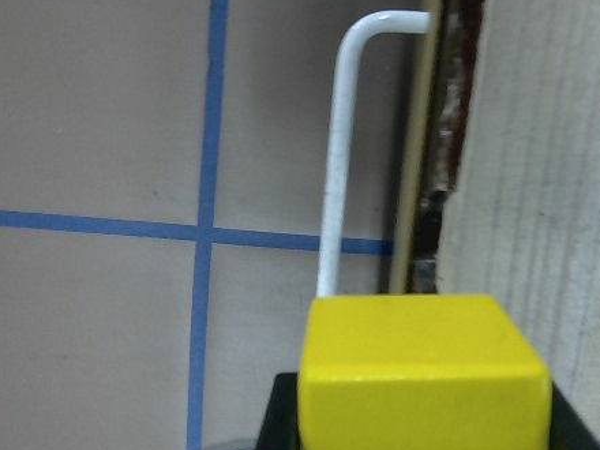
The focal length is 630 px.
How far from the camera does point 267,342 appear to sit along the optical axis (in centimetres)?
41.6

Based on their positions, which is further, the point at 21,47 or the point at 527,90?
the point at 21,47

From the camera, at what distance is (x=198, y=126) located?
380 mm

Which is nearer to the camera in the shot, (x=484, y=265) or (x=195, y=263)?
(x=484, y=265)

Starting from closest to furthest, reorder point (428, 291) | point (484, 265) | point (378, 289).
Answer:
point (428, 291) → point (484, 265) → point (378, 289)

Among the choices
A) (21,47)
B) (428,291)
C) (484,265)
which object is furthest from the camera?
(21,47)

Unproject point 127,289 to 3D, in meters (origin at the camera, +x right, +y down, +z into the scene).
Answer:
(-0.107, 0.040, 0.406)

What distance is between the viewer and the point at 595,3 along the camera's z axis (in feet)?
0.810

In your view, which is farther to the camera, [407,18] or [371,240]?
[371,240]

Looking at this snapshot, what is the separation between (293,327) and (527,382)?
301 mm

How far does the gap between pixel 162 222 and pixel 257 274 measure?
6.6 cm

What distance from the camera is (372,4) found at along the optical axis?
14.27 inches

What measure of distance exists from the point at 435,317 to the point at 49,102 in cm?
30.3

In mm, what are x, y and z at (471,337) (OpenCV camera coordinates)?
(37, 24, 134)

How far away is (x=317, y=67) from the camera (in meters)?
0.372

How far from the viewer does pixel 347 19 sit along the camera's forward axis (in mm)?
365

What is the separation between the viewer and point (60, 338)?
0.414m

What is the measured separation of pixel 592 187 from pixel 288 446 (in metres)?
0.202

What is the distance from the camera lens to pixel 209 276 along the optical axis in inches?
15.90

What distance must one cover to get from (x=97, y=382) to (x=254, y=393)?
3.96 inches

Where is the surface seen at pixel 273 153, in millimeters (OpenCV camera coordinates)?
(-16, -43, 384)

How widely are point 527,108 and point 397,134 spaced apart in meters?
0.128

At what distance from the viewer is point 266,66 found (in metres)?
0.371
